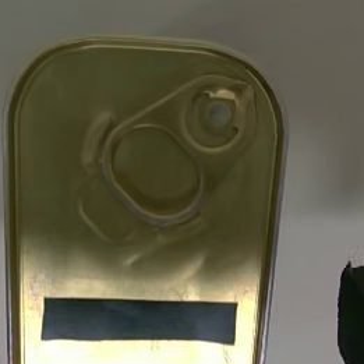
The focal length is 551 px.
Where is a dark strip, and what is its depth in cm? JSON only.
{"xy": [137, 321], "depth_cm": 12.2}
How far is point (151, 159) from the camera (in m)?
0.11
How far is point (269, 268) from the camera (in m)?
0.12
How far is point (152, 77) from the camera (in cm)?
10.8
